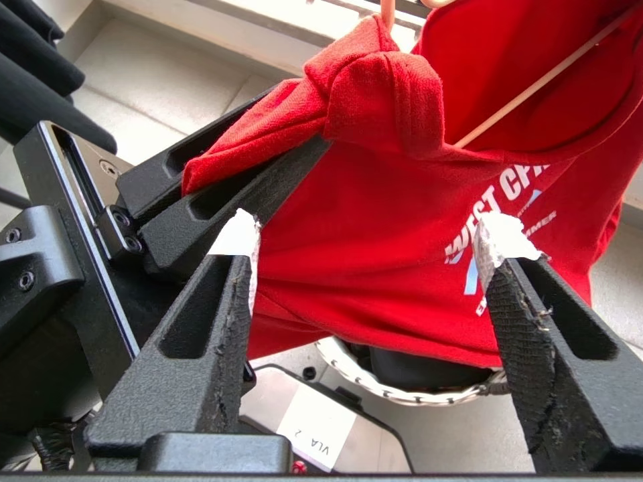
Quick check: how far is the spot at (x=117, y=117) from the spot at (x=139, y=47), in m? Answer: about 0.260 metres
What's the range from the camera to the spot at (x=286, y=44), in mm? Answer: about 1022 millimetres
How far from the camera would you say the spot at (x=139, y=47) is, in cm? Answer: about 140.5 centimetres
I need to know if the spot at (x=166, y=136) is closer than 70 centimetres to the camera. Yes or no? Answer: no
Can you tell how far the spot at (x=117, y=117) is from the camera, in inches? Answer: about 52.5 inches
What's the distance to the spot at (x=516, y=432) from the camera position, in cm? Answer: about 82.2 centimetres
